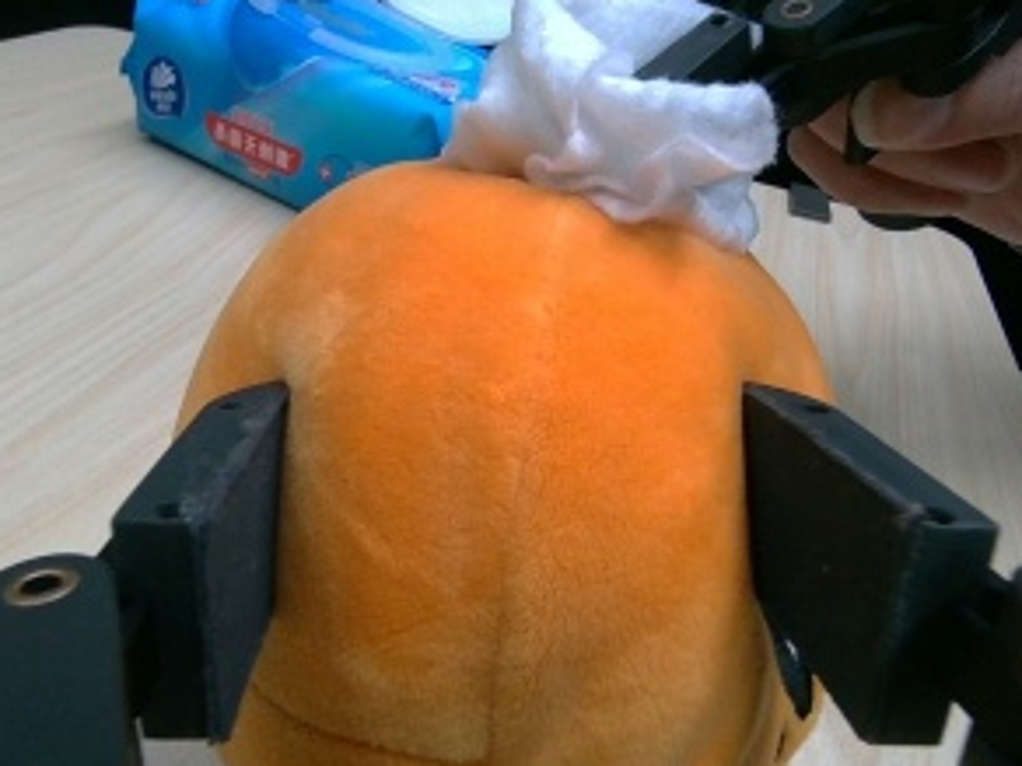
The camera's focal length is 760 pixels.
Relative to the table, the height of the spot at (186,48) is 5.3 cm.
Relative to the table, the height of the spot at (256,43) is 6.4 cm.
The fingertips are 7.6 cm off the table.
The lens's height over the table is 14.9 cm.
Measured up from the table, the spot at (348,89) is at 6.0 cm.
